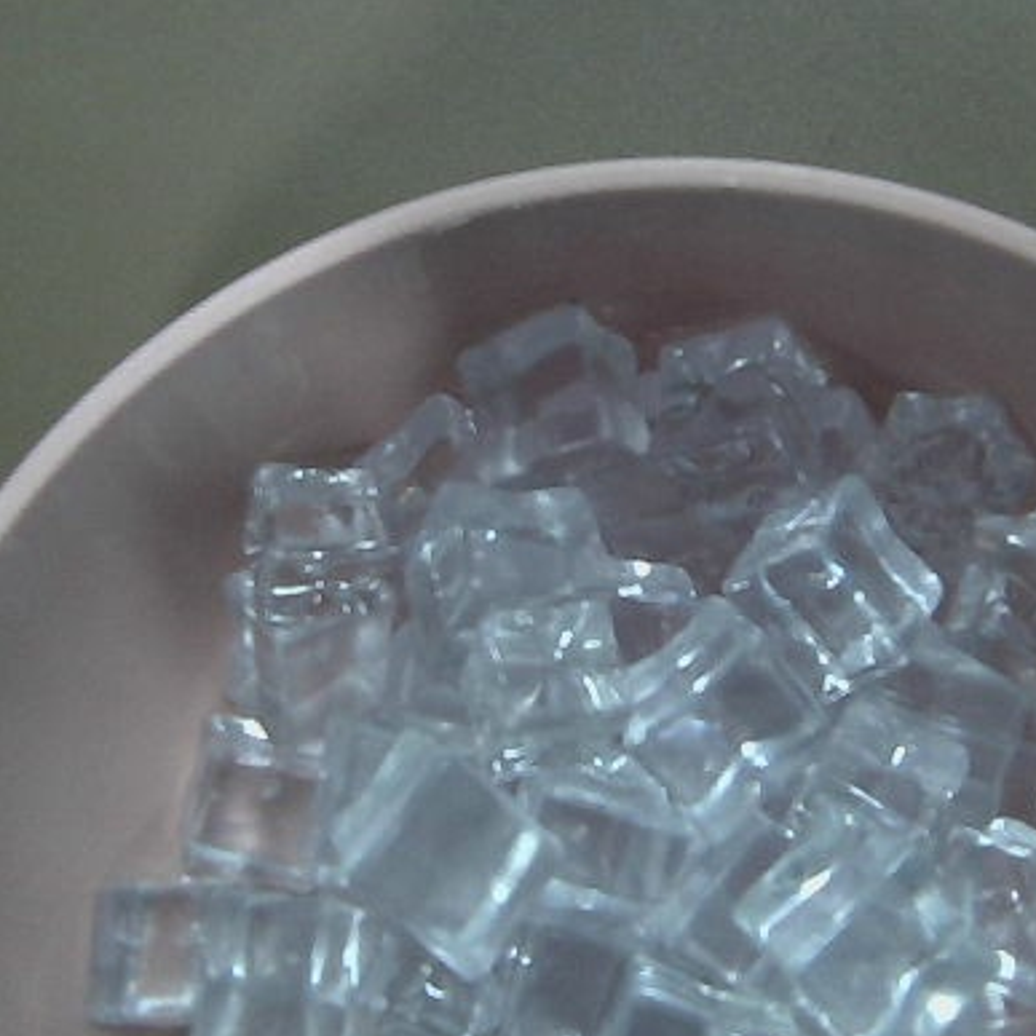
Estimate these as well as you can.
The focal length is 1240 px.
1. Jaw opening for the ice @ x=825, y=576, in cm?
2
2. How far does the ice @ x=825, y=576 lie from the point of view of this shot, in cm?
18
